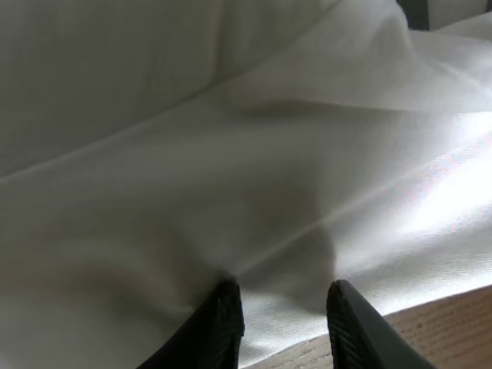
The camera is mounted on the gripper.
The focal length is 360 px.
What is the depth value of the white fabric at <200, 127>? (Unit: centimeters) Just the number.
8.4
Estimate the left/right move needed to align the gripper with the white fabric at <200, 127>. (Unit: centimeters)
left by 1.9
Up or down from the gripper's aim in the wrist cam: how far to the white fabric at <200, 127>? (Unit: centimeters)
up by 4.5
